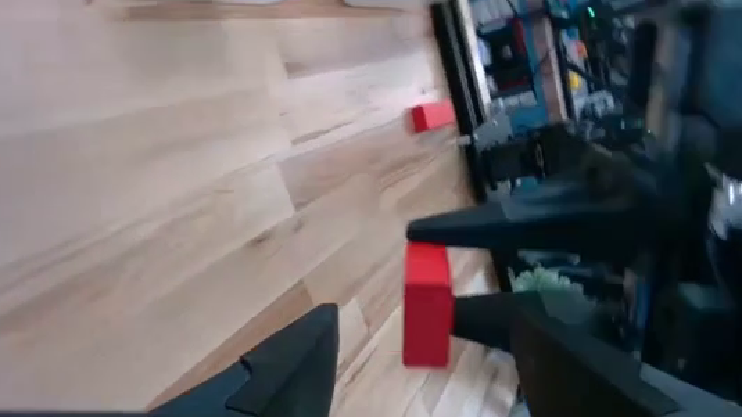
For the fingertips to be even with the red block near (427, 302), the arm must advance 4.0 centimetres.
